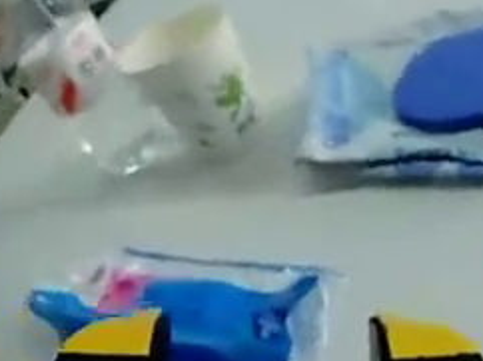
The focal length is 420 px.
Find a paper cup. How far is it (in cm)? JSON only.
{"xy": [184, 62], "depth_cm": 21.8}
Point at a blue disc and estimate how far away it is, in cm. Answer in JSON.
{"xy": [482, 76], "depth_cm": 20.7}
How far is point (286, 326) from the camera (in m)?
0.144
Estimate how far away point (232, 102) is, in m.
0.243
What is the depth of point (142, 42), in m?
0.258
